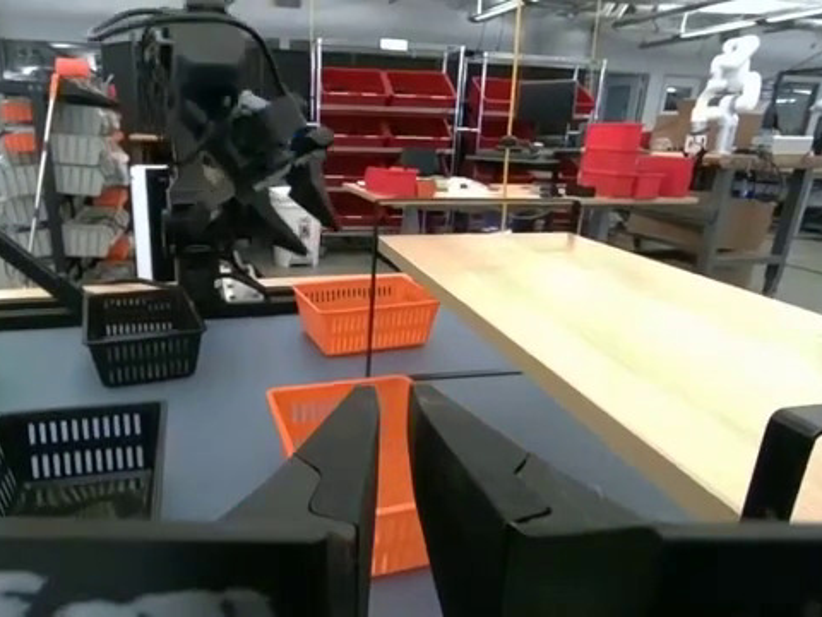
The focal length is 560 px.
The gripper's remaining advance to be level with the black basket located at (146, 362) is 0.351 m.
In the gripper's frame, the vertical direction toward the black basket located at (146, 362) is down.
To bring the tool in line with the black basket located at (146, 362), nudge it left.
